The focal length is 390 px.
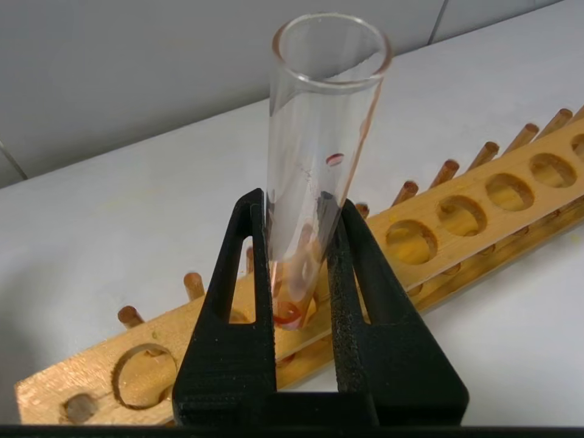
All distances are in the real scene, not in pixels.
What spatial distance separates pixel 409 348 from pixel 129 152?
0.931ft

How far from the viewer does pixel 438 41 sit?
415 millimetres

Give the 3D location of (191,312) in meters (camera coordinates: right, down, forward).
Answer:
(-0.038, 0.035, 0.146)

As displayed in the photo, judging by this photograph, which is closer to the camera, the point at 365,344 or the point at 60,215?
the point at 365,344

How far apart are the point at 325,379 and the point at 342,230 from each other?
0.138 m

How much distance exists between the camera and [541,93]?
37.3 centimetres

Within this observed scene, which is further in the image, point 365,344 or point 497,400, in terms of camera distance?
point 497,400

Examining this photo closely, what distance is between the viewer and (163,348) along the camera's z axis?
0.456 ft

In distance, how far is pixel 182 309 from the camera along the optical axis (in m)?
0.146

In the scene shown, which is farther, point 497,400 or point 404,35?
point 404,35

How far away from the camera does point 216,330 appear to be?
0.263ft

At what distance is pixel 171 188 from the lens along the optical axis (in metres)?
0.286

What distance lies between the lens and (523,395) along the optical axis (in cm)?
22.7

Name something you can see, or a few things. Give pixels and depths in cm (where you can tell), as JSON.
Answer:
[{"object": "clear tube", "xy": [323, 109]}, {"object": "rack", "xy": [487, 201], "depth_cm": 18.7}]

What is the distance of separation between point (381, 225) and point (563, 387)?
0.155 metres

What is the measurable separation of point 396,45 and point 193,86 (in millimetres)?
206

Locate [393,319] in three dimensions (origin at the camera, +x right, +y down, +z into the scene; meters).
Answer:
(0.021, 0.021, 0.085)

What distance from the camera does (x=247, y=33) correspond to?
0.294 meters
